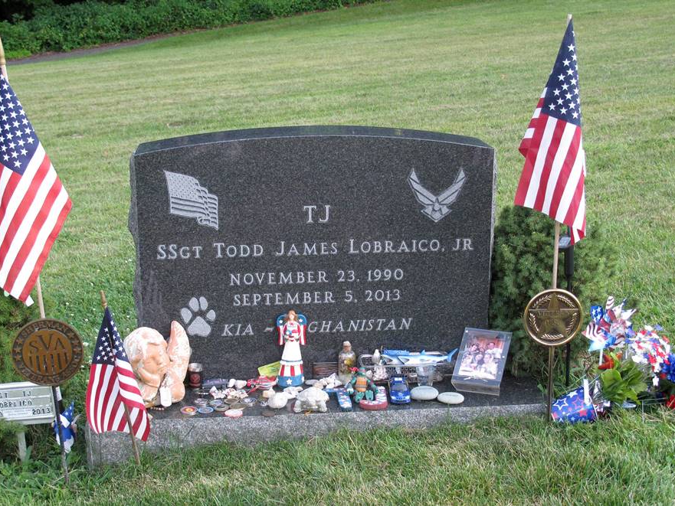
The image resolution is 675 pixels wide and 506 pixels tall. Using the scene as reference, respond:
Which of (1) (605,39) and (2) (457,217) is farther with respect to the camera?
(1) (605,39)

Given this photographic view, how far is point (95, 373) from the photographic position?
13.7 feet

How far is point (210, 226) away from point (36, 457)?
1767mm

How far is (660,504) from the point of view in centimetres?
385

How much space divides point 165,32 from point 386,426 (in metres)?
31.1

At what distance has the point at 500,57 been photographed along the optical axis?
1841 cm

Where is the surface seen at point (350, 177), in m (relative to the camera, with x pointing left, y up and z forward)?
(-0.08, 0.49, 4.97)

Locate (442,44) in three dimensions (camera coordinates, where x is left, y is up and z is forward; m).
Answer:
(-2.98, 5.93, 21.80)

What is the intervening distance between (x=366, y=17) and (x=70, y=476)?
29.3 m

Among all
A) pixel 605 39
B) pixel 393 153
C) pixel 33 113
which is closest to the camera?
pixel 393 153

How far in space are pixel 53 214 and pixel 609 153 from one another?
7.78 metres

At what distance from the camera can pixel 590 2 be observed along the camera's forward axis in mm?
27676

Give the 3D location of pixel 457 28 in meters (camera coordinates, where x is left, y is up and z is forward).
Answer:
(-3.90, 7.34, 25.07)

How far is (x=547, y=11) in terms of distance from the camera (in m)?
26.8

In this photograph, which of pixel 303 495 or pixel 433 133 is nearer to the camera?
pixel 303 495

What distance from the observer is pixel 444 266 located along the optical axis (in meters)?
5.15

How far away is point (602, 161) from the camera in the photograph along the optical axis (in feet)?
32.1

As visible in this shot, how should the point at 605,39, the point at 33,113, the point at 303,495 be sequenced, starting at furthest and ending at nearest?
the point at 605,39
the point at 33,113
the point at 303,495

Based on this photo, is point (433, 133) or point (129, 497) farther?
point (433, 133)

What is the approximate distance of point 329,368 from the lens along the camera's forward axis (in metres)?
5.25

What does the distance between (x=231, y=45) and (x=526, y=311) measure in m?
23.6

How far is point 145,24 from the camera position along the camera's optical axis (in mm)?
32440

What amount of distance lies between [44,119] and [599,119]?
1051cm
